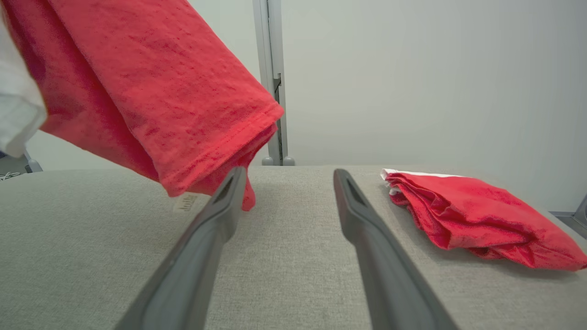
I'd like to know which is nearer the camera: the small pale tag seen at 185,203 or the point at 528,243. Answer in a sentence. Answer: Between the small pale tag seen at 185,203 and the point at 528,243, the lens is nearest to the point at 528,243.
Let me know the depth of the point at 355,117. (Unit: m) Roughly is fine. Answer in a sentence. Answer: The distance from the camera to the point at 355,117 is 0.65 metres.
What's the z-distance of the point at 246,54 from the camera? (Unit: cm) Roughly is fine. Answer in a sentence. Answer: Looking through the camera, the point at 246,54 is about 60 centimetres away.
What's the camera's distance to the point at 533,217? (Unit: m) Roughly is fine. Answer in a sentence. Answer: The range from the camera to the point at 533,217 is 0.21 metres.
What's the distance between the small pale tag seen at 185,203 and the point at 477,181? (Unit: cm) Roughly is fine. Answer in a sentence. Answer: Between the small pale tag seen at 185,203 and the point at 477,181, the distance is 41 centimetres.
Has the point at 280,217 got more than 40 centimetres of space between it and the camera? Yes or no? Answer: no
